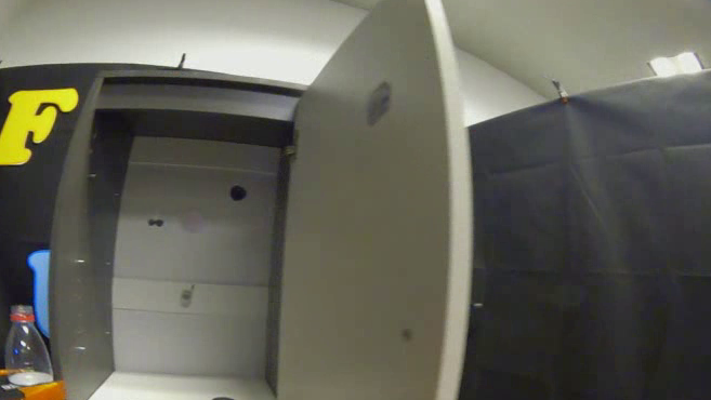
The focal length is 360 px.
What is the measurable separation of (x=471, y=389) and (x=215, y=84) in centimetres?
126.5

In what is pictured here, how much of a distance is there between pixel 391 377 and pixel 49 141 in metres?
1.161

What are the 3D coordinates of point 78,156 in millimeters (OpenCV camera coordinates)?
(-408, -102, 398)

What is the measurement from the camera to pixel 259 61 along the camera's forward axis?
151.4cm

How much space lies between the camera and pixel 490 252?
1160mm

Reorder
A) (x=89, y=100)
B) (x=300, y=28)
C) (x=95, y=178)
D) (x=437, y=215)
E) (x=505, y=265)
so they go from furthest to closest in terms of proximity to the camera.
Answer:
(x=300, y=28) > (x=505, y=265) > (x=95, y=178) > (x=89, y=100) > (x=437, y=215)

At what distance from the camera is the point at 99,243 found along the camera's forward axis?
512 millimetres

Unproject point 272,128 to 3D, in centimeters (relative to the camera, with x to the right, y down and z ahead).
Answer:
(-15.3, -16.0, 63.5)

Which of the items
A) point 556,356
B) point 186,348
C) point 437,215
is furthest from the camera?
point 556,356

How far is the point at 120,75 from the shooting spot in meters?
0.439

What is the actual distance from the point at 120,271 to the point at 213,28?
58.16 inches

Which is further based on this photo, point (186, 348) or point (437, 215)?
point (186, 348)

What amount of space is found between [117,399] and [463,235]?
0.618 m

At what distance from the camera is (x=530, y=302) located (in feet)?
3.126

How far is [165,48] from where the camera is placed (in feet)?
4.325

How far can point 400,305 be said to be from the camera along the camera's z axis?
223 mm

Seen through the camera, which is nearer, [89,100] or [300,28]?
[89,100]

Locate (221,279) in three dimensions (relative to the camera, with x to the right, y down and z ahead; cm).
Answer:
(-29.3, 19.0, 69.1)

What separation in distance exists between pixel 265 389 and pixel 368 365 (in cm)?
45.4

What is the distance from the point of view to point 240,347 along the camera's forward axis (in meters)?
0.669

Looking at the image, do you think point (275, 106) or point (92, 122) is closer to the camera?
point (92, 122)

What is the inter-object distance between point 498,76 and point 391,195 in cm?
271.0

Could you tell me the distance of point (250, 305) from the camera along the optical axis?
2.306 feet
